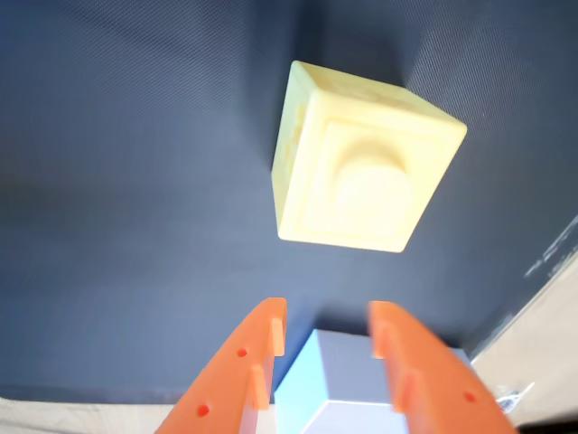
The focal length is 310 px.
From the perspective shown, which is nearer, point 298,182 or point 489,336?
point 298,182

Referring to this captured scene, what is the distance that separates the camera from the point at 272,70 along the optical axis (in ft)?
0.483

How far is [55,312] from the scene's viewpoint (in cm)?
21.6

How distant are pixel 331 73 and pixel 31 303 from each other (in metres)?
0.236

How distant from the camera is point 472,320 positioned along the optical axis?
280mm

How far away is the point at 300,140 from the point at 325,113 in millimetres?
13

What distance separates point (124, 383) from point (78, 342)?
0.070 meters

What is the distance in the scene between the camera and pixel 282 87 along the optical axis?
152 mm

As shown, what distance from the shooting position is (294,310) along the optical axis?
246 mm

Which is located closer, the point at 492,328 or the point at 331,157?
the point at 331,157

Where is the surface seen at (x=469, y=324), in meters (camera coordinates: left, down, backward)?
(-0.163, 0.092, -0.282)

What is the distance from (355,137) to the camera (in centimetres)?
11.4

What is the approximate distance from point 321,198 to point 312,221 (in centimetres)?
1.1

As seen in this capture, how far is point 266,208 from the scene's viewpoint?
18.9cm

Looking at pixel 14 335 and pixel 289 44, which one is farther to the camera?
pixel 14 335

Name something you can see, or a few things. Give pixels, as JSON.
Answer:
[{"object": "box", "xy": [316, 381]}, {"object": "yellow block", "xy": [361, 176]}]

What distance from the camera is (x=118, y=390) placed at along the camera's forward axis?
0.287 m

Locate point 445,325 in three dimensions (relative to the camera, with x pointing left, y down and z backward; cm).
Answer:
(-14.0, 9.1, -27.8)
